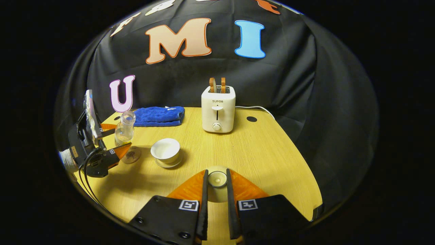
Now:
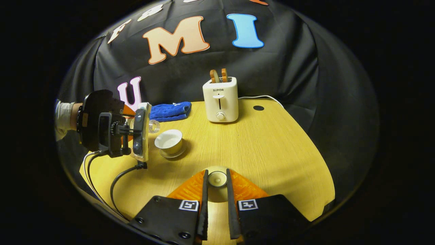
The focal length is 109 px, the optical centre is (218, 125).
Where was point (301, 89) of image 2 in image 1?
[293, 102]
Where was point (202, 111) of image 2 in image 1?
[196, 118]
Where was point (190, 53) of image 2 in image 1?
[190, 57]
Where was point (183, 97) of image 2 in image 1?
[176, 102]
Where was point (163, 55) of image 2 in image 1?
[163, 55]
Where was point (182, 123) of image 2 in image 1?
[176, 129]
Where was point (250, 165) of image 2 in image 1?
[245, 176]
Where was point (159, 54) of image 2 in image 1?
[158, 54]
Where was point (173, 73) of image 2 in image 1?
[170, 76]
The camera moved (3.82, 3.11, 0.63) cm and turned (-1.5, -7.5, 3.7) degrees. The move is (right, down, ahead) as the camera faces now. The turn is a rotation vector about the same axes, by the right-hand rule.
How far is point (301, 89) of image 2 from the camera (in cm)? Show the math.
Same point in image 1: (293, 102)
Lens distortion: too large to triangulate
Depth ≈ 47.1 cm
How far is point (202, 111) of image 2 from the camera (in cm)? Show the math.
Same point in image 1: (196, 118)
Lens distortion: small
Corrected for the turn = (196, 118) rotated by (1.5, 7.5, -3.7) degrees = (210, 116)
Shift in x = 210 − 202 = 8 px, too small to triangulate
Depth ≈ 55.2 cm
